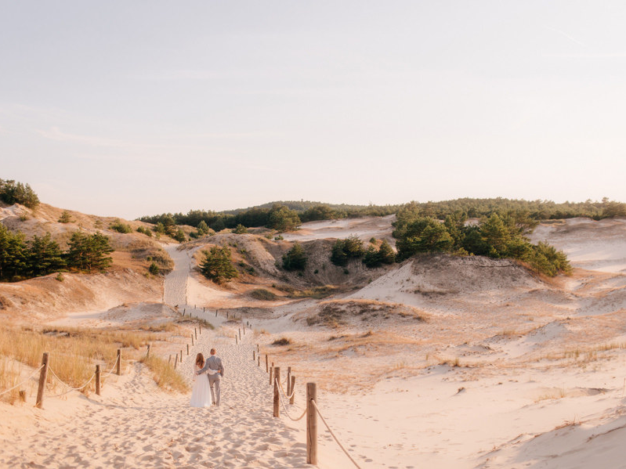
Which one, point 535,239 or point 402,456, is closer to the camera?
point 402,456

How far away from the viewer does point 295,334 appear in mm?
23827

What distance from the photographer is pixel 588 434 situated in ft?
16.2

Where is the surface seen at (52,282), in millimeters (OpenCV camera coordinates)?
(-21553, 3967, 31380)

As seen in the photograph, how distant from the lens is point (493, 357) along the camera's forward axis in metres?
15.0

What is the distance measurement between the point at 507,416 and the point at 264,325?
22918 millimetres

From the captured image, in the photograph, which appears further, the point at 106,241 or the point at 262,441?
the point at 106,241

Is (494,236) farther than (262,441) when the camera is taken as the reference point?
Yes

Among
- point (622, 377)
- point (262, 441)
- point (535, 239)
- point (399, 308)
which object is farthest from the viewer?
point (535, 239)

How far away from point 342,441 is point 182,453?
310 cm

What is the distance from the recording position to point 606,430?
489cm

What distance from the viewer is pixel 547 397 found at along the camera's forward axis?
8286 millimetres

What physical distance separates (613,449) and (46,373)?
8775 millimetres

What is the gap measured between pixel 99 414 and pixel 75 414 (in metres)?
0.46

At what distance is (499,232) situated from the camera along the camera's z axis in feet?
114

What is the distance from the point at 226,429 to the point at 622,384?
28.5 feet

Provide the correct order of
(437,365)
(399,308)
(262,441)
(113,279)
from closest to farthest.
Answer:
(262,441) → (437,365) → (399,308) → (113,279)

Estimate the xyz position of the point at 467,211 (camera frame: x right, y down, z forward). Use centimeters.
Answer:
(3164, -478, 7657)

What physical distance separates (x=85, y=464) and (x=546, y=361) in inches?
526

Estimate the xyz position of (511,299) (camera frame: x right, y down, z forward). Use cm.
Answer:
(1482, 487, 2789)

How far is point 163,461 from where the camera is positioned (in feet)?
16.9

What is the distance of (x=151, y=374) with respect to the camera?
11992mm

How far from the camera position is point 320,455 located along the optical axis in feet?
19.4
